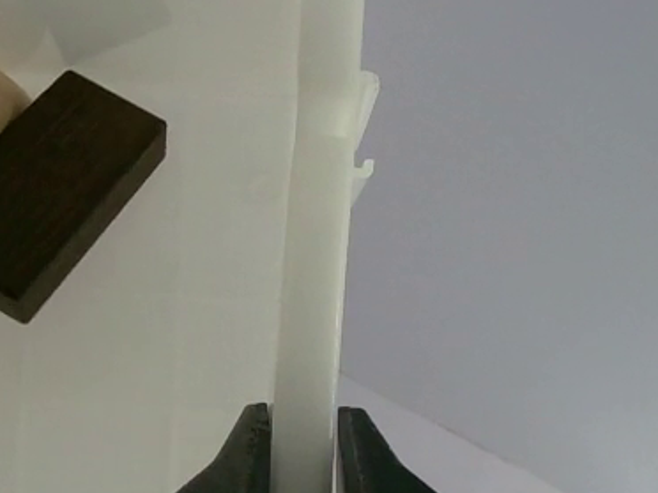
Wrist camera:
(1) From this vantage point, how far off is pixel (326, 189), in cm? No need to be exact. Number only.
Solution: 12
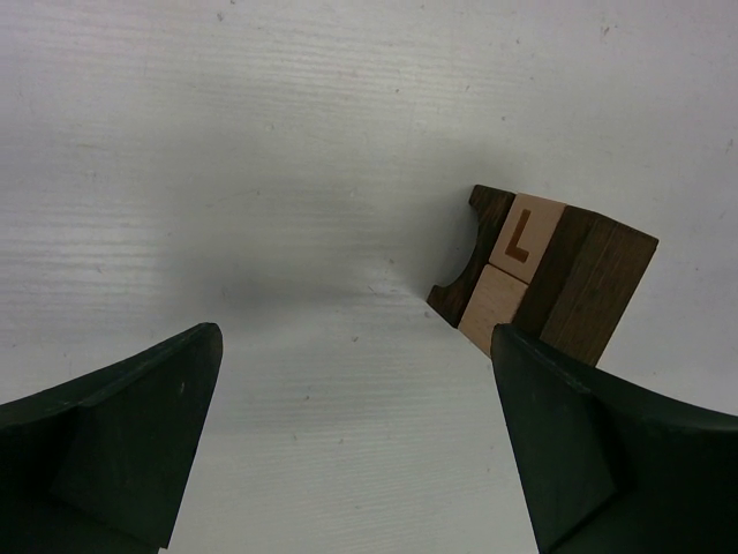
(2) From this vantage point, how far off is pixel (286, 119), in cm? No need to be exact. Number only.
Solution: 17
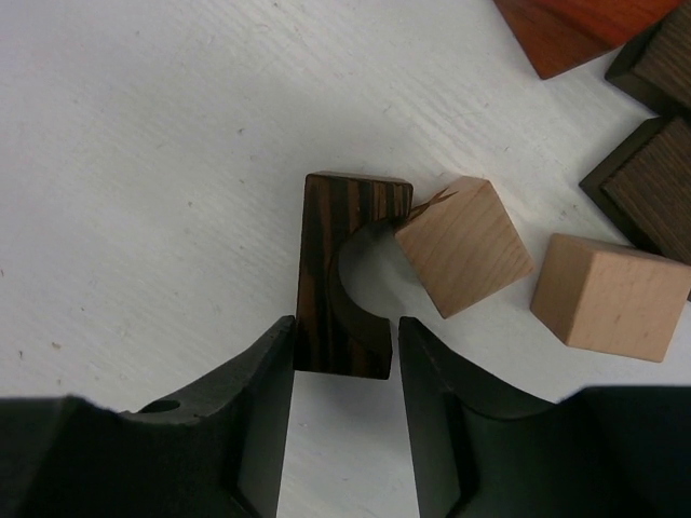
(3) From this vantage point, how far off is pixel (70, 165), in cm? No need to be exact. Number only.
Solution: 14
